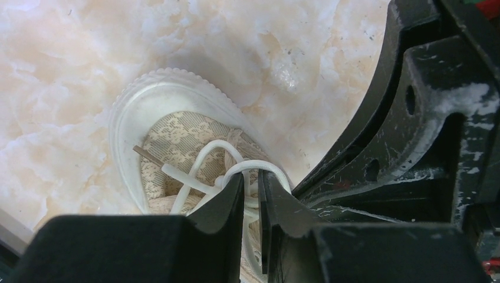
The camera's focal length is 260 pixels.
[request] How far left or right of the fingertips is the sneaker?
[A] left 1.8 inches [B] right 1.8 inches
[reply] A
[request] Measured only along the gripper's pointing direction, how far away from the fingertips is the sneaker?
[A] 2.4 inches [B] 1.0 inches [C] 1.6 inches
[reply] B
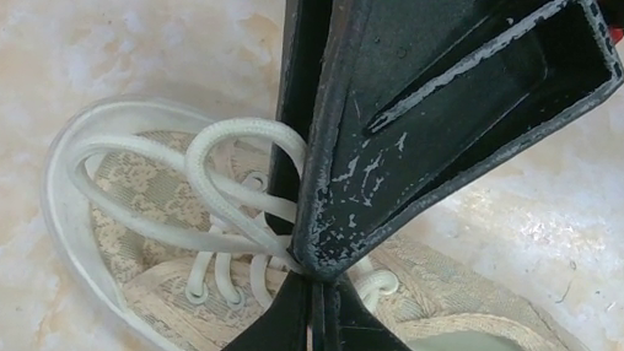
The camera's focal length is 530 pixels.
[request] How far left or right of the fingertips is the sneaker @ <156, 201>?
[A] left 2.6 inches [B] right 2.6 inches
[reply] A
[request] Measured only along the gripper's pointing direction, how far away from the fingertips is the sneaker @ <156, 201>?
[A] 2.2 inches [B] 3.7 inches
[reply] A
